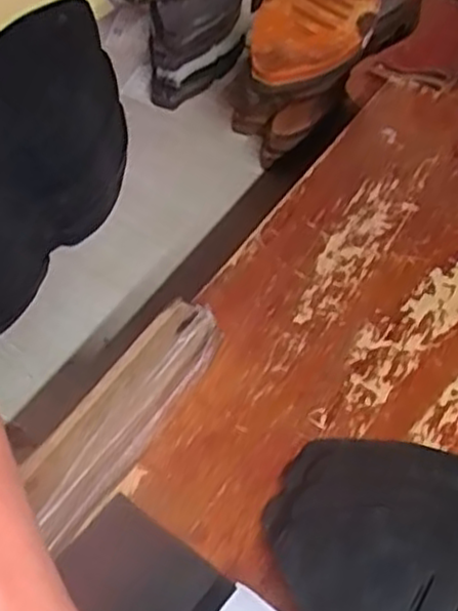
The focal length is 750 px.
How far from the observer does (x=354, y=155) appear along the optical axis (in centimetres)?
55.7

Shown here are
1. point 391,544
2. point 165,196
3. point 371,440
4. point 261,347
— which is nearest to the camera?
point 391,544

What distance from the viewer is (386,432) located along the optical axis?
1.408ft

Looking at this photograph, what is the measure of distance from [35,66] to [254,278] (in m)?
0.33

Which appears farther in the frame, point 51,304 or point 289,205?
point 51,304

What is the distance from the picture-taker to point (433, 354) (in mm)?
461

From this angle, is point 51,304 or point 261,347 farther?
point 51,304

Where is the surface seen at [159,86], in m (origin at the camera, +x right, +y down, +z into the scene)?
(-0.077, -0.239, 0.847)

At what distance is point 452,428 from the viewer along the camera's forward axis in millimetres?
431

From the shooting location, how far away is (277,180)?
823 millimetres

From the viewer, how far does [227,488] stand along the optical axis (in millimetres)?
408

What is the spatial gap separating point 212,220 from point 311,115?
0.14 metres

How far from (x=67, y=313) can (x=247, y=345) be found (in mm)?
284

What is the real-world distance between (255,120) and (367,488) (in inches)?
21.21

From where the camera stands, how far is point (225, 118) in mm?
874

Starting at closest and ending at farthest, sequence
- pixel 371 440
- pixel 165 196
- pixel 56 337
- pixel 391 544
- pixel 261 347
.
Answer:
pixel 391 544
pixel 371 440
pixel 261 347
pixel 56 337
pixel 165 196

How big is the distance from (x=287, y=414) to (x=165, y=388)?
0.07 m

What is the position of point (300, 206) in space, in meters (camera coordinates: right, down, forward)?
(0.050, -0.068, 0.529)

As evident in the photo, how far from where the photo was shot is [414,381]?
0.45m

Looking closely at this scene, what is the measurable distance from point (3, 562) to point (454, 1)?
697mm

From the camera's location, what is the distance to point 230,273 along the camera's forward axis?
0.50 meters

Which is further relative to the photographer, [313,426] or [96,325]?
[96,325]

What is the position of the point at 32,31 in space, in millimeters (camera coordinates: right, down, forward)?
(-172, -237, 674)
